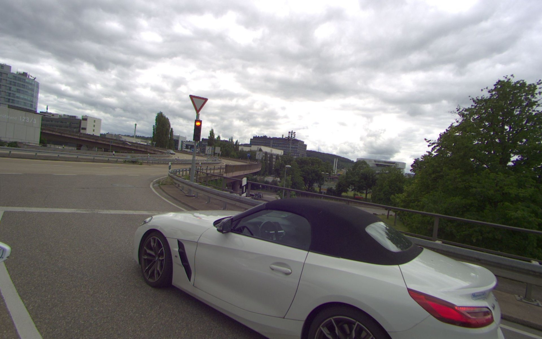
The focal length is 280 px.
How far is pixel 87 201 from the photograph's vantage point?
862cm

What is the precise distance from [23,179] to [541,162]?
22991 millimetres

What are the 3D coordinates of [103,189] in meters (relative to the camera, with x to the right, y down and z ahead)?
(-6.94, 0.51, 11.45)

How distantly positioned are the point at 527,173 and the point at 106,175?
934 inches

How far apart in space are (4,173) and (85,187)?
4.65 m

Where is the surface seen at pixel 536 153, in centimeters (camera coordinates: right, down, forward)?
(1201, -105, 1266)

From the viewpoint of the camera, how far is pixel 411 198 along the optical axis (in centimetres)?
2231

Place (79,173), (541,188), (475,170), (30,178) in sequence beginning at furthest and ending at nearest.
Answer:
(79,173), (475,170), (541,188), (30,178)

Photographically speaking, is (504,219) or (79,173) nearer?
(504,219)

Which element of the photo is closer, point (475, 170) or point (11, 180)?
point (11, 180)

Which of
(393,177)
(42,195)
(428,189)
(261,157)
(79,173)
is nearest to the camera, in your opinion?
(42,195)

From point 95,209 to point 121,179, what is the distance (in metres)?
10.6

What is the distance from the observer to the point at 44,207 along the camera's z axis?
6.92 meters

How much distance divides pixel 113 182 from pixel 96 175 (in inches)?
141

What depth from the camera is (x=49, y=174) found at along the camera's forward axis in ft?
47.7

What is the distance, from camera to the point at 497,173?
538 inches

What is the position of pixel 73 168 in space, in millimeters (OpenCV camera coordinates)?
(-14713, -628, 20658)

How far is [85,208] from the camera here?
7386 millimetres

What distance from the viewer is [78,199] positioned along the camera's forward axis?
28.1 ft

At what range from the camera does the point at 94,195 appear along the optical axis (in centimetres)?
982

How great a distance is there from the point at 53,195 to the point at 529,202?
18.8 meters

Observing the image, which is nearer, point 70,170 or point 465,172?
point 465,172

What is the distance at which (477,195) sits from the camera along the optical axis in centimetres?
1439
